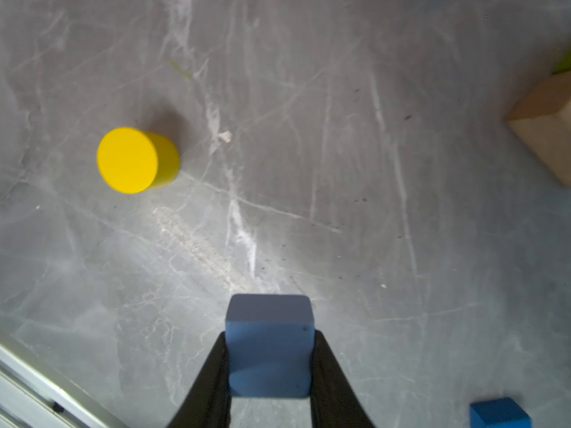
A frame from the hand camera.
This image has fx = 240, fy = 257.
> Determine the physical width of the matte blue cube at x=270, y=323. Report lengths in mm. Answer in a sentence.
The matte blue cube at x=270, y=323 is approximately 29 millimeters in width.
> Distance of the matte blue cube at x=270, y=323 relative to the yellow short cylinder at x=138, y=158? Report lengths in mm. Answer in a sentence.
The real-world distance between the yellow short cylinder at x=138, y=158 and the matte blue cube at x=270, y=323 is approximately 96 millimeters.
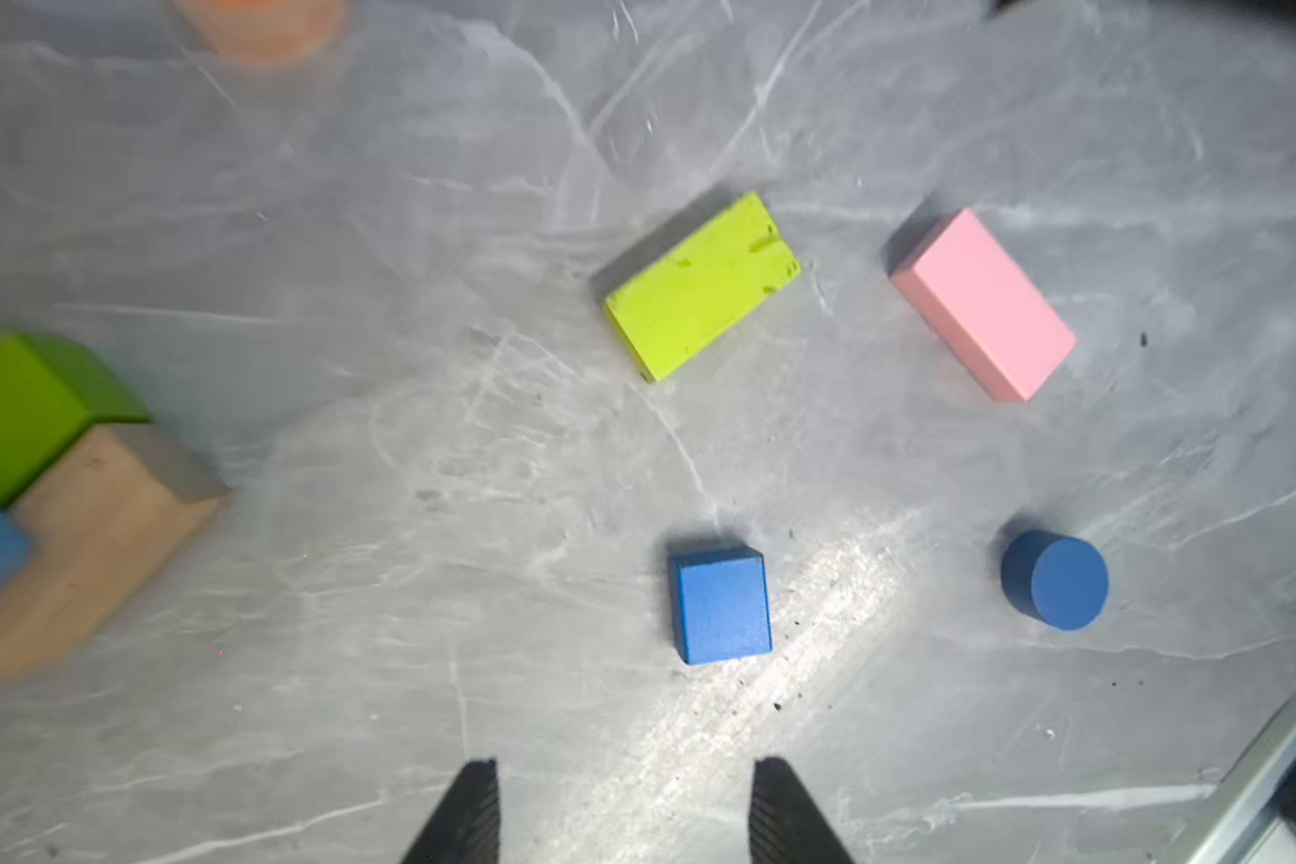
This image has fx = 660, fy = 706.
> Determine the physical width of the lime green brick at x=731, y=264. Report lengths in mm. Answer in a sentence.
The lime green brick at x=731, y=264 is approximately 30 millimeters in width.
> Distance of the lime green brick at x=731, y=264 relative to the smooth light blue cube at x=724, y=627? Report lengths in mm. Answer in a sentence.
The real-world distance between the smooth light blue cube at x=724, y=627 and the lime green brick at x=731, y=264 is approximately 109 millimeters.
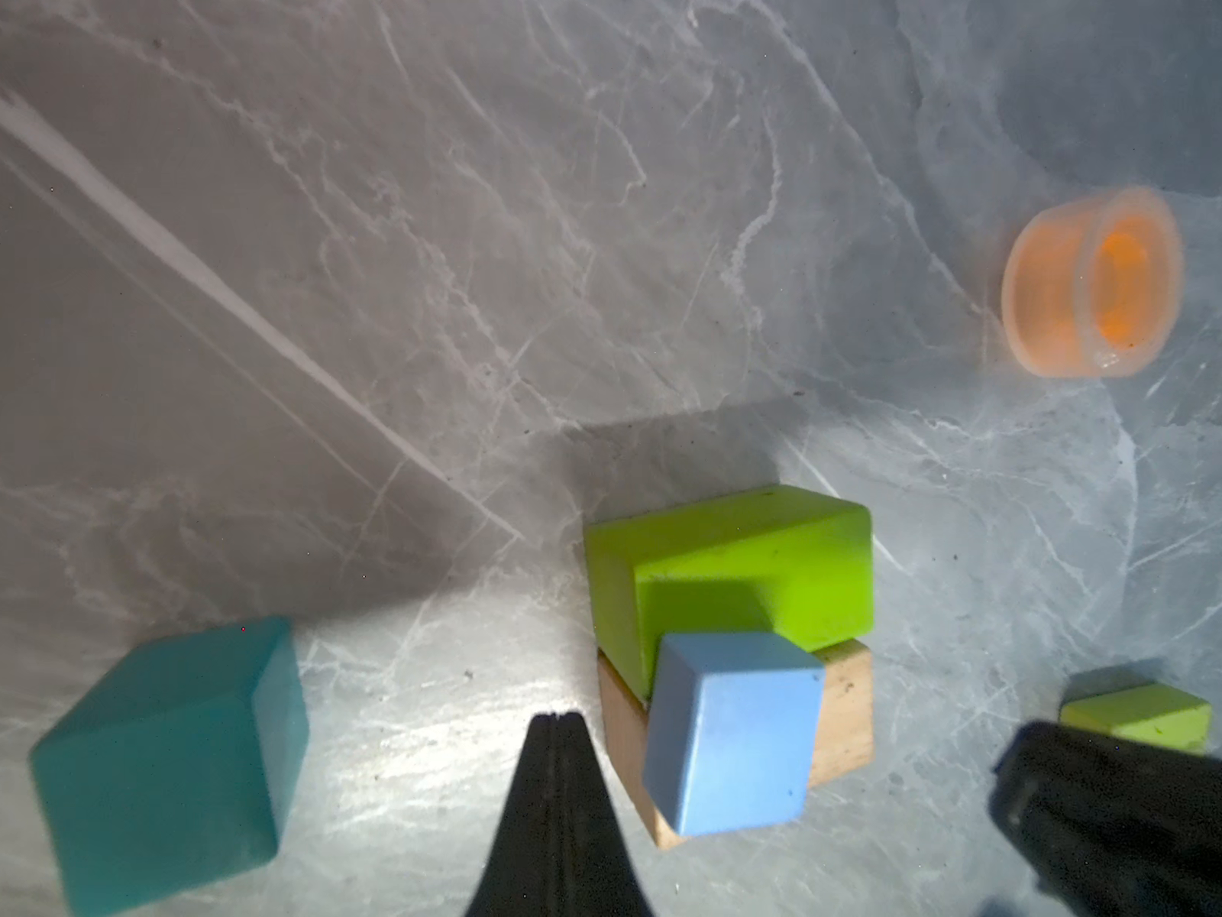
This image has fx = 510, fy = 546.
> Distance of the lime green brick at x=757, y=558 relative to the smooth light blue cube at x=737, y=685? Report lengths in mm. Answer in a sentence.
The real-world distance between the smooth light blue cube at x=737, y=685 and the lime green brick at x=757, y=558 is approximately 27 millimeters.
